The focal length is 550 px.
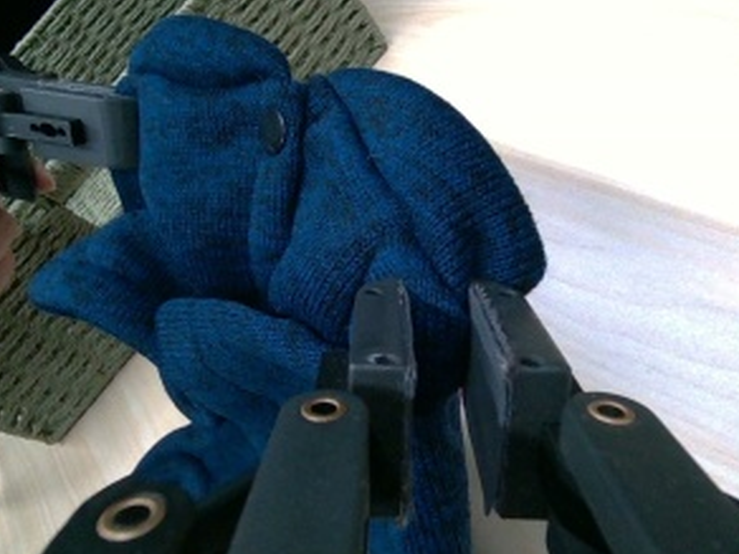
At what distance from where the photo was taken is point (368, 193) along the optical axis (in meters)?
0.120

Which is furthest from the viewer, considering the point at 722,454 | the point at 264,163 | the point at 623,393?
the point at 623,393

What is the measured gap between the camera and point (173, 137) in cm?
15.6

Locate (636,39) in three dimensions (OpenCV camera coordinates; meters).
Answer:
(0.144, -0.128, 0.292)

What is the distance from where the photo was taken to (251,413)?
131mm

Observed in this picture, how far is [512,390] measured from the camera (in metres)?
0.074

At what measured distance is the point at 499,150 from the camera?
306 mm

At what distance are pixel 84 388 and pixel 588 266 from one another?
0.335 meters

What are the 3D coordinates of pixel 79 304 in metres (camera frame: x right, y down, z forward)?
(-0.070, 0.007, 0.132)

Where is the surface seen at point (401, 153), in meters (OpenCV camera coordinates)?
(0.007, -0.027, 0.122)

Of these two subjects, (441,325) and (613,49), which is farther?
(613,49)

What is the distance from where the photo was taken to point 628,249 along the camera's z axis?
0.791ft

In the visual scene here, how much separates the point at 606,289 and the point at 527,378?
184 mm

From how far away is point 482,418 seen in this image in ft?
0.286

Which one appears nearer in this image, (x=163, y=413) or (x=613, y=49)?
(x=613, y=49)

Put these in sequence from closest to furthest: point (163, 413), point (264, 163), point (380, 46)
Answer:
point (264, 163), point (163, 413), point (380, 46)

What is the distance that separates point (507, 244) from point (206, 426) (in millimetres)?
99

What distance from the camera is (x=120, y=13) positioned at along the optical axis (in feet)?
1.709

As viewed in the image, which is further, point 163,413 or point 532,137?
point 163,413

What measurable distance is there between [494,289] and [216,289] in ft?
0.261

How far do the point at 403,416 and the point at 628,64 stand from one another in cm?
28.3

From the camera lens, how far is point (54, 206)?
0.319 meters

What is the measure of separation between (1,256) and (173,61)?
0.431 feet
